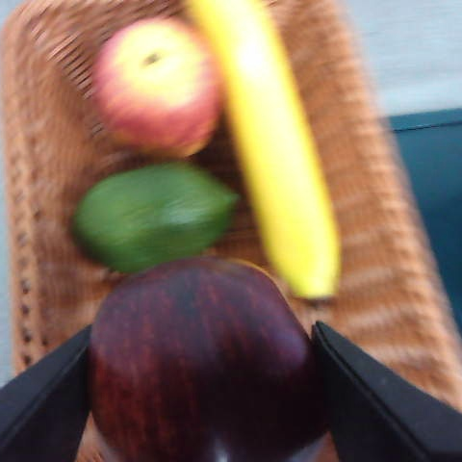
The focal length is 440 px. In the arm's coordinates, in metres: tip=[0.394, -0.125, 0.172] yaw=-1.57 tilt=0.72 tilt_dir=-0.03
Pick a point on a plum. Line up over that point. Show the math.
Plum: at (206, 362)
Spot straight below the gripper: (210, 336)
Error right in the image ≈ -0.002 m
Error up in the image ≈ -0.010 m
Image right, in the arm's axes = (cos(yaw), sin(yaw)) = (cos(-1.57), sin(-1.57)) = (0.001, -1.000)
Image up, in the arm's axes = (-sin(yaw), cos(yaw)) = (1.000, 0.001)
Move = error right · image right + error up · image up = -0.002 · (0.001, -1.000) + (-0.010) · (1.000, 0.001) = (-0.010, 0.002) m
New position = tip + move = (0.394, -0.125) + (-0.010, 0.002) = (0.384, -0.123) m
Distance to move = √((-0.010)² + 0.002²) = 0.010 m
Lined up before moving (within 0.02 m)? 0.010 < 0.02, so yes
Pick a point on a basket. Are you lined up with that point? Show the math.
Basket: at (37, 192)
Spot straight below the gripper: (210, 336)
Error right in the image ≈ -0.085 m
Error up in the image ≈ 0.082 m
Image right, in the arm's axes = (cos(yaw), sin(yaw)) = (cos(-1.57), sin(-1.57)) = (0.001, -1.000)
Image up, in the arm's axes = (-sin(yaw), cos(yaw)) = (1.000, 0.001)
Move = error right · image right + error up · image up = -0.085 · (0.001, -1.000) + 0.082 · (1.000, 0.001) = (0.082, 0.085) m
New position = tip + move = (0.394, -0.125) + (0.082, 0.085) = (0.476, -0.040) m
Distance to move = √(0.082² + 0.085²) = 0.118 m
Lined up (within 0.02 m)? 0.118 ≥ 0.02, so no
